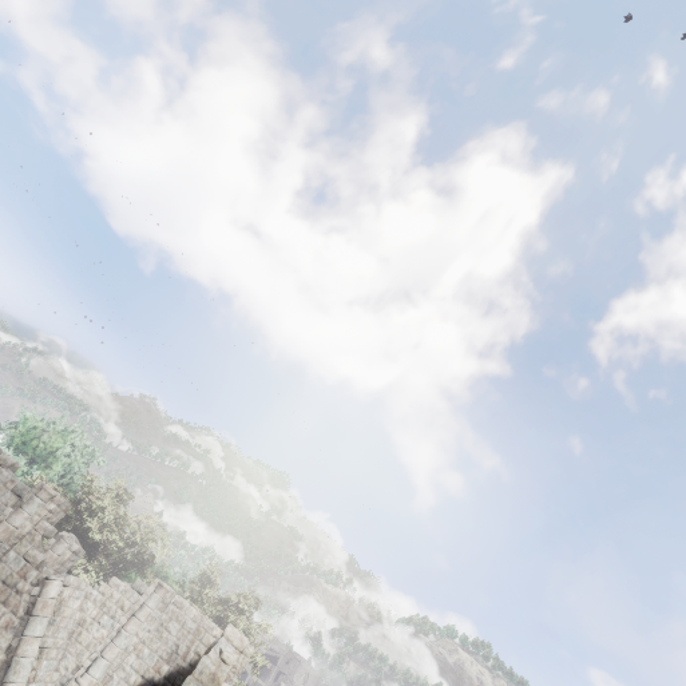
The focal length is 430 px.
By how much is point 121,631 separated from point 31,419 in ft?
61.4

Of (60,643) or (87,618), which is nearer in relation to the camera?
(60,643)

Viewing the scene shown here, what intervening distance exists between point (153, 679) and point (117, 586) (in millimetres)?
4540

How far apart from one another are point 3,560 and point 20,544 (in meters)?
0.72

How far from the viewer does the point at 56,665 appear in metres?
14.8

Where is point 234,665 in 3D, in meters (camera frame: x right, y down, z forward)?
(-2.96, 8.80, 10.98)

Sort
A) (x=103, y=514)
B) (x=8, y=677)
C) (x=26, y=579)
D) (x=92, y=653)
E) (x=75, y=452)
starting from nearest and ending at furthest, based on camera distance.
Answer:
1. (x=8, y=677)
2. (x=26, y=579)
3. (x=92, y=653)
4. (x=103, y=514)
5. (x=75, y=452)

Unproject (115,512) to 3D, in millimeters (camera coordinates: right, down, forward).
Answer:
(-14996, 11309, 27243)

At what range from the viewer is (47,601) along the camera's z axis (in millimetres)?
15030

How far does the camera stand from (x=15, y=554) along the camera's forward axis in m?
16.1

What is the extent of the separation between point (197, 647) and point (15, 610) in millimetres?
8110

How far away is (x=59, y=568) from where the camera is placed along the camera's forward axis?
20.1m

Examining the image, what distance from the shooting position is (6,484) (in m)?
17.5

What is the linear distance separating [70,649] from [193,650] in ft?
17.7

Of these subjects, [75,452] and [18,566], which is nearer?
[18,566]

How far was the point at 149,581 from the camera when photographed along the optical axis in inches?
1049

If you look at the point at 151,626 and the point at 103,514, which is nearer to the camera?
the point at 151,626

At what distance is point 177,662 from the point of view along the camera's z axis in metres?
18.7

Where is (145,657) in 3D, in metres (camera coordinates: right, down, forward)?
(-9.16, 14.58, 18.64)

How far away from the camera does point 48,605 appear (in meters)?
15.0

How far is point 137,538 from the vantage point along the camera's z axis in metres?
28.1

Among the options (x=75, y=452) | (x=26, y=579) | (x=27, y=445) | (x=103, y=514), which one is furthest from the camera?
(x=75, y=452)

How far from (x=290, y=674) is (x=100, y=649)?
58.7 m
